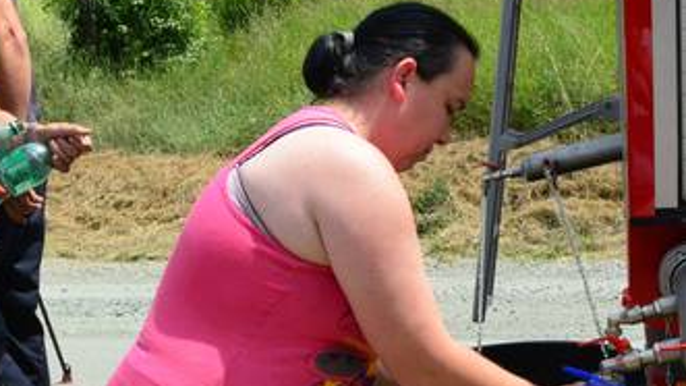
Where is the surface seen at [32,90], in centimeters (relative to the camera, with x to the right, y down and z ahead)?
(-102, -34, 432)

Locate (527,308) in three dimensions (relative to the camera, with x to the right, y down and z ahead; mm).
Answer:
(1103, 688, 7859)

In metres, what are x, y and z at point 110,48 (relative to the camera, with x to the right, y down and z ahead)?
(-2.94, -1.83, 16.66)

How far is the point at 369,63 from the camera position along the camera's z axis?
7.59 feet

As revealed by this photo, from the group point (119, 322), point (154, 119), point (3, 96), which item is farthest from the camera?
point (154, 119)

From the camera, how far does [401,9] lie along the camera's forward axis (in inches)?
92.2

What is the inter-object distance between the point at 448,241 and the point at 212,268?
26.5 feet

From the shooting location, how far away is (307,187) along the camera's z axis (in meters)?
2.12

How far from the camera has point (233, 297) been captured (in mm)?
2180

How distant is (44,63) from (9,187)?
522 inches

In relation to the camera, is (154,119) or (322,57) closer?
(322,57)

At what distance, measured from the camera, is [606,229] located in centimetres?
1009

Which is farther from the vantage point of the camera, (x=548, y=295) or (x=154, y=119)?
(x=154, y=119)

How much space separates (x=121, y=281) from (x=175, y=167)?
327 cm

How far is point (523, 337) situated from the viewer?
7053mm

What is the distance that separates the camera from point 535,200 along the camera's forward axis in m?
10.6

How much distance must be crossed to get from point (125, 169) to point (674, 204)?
1032cm

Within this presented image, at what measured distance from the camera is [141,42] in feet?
54.3

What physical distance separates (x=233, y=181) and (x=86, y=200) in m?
10.4

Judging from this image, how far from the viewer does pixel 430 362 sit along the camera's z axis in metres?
2.15

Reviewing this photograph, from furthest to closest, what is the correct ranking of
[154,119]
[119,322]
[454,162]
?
[154,119], [454,162], [119,322]

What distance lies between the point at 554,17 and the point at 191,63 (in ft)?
16.9

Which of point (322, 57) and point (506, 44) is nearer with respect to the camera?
point (322, 57)
